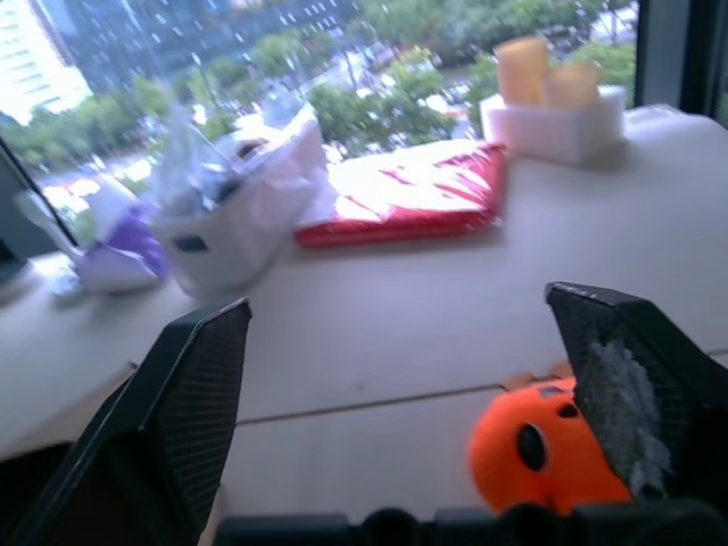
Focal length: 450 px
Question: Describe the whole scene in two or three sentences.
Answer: The view looks past two dark gripper jaws onto a pale surface beside a large window. On the surface are a bright orange toy, a shiny red package, a white container lined with a plastic bag, and a white holder with tan cylinder-like objects in it. Outside the window are trees, parked cars and buildings.

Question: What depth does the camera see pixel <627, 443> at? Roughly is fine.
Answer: Approx. 7 cm.

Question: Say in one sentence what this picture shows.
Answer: A gripper's two black jaws are held over a pale surface by a window, with an orange toy near one jaw and several items lying further back.

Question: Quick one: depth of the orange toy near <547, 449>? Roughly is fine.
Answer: Approx. 18 cm.

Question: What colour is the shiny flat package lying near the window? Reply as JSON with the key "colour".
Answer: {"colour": "red"}

